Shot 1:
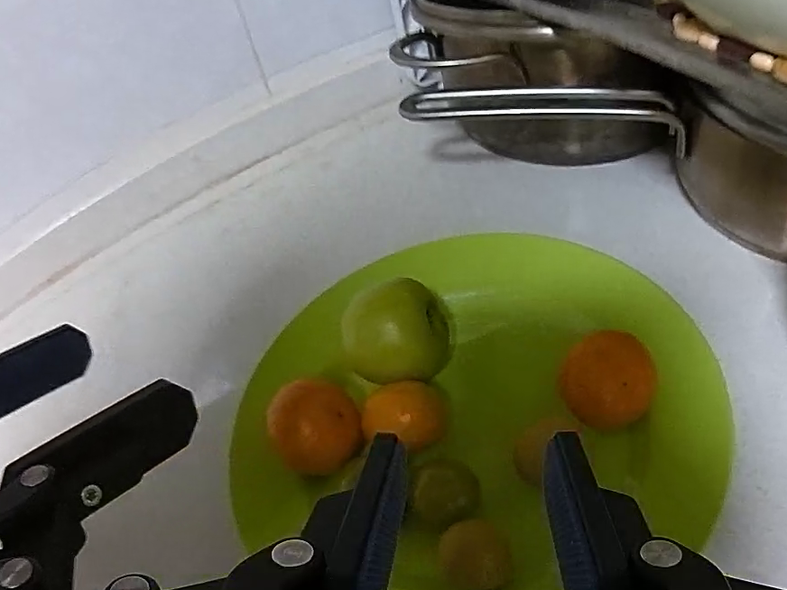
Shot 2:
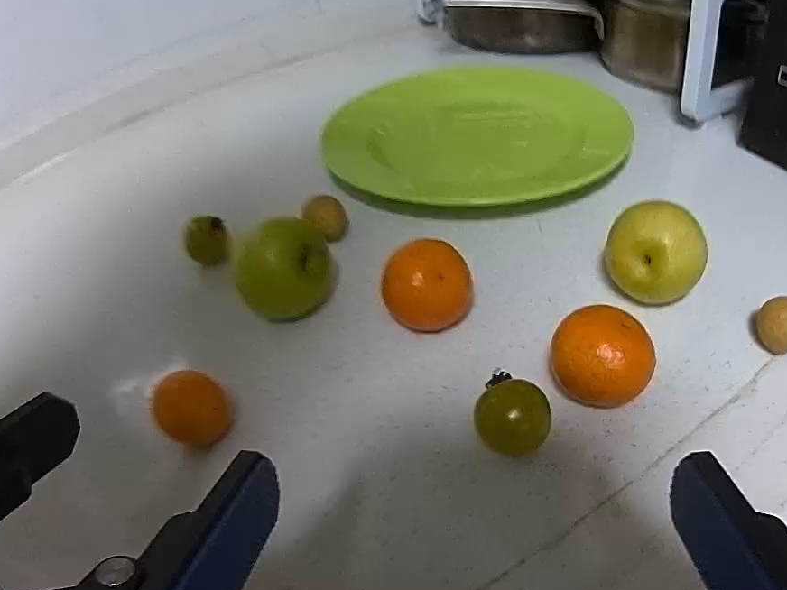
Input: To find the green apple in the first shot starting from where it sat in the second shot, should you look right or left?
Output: left
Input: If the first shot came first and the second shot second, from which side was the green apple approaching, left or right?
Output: left
